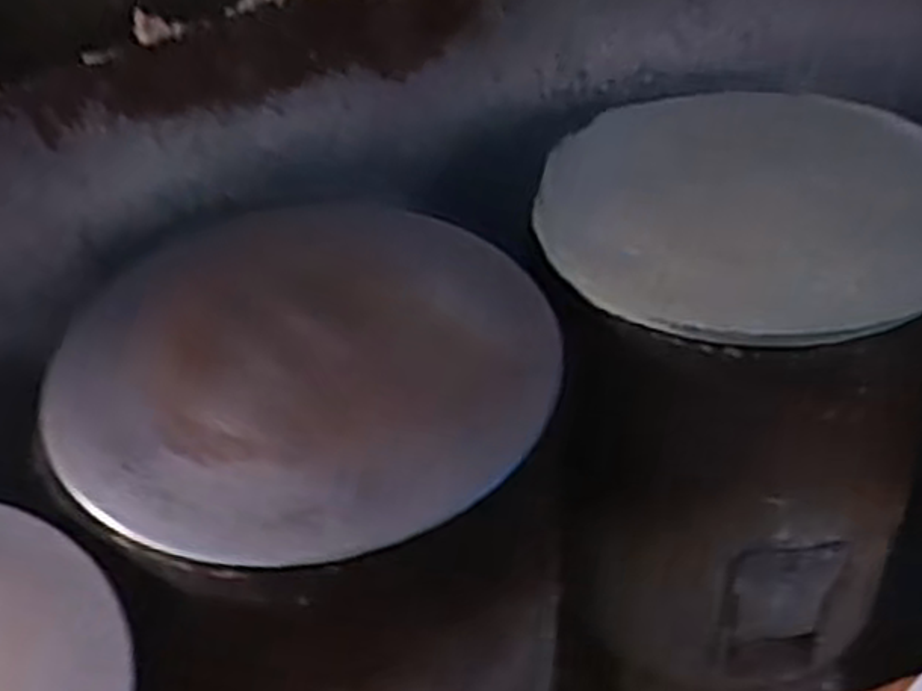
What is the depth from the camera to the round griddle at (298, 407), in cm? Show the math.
Edge pixels: (41, 386), (561, 386)
Real size across the line of sight: about 38.6 cm
Size in pixels = 561 - 41 = 520 px
Focal length: about 1110 px
Distance = focal length * real size / size in pixels = 1110 * 38.6 / 520 = 82.4 cm
